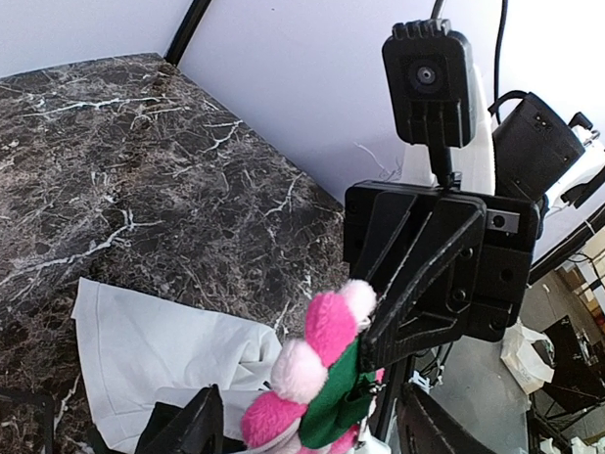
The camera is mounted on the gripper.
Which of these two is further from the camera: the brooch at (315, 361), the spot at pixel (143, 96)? The spot at pixel (143, 96)
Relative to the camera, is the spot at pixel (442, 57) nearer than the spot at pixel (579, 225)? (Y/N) Y
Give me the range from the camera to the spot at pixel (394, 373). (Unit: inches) Approximately 18.3 inches
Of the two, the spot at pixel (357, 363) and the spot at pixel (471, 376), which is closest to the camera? The spot at pixel (357, 363)
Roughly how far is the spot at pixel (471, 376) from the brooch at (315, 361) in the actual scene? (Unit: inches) Approximately 25.7 inches
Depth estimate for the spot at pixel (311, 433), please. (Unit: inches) Approximately 3.5 inches
